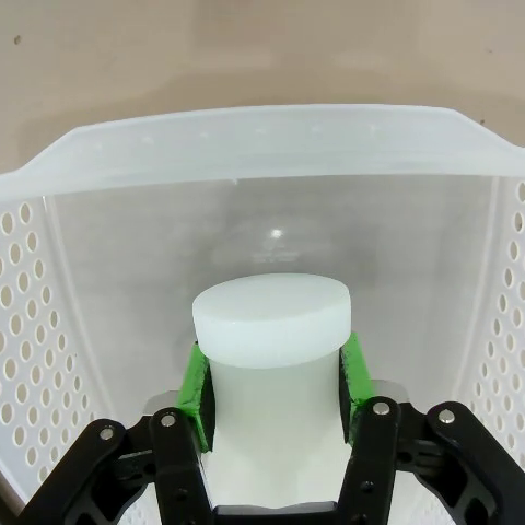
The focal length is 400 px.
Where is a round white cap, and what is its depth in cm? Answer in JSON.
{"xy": [271, 319], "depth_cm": 11.9}
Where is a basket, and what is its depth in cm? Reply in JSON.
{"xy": [470, 243], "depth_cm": 15.0}
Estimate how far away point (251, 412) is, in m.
0.124
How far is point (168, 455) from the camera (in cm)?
8.8
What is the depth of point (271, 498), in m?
0.129
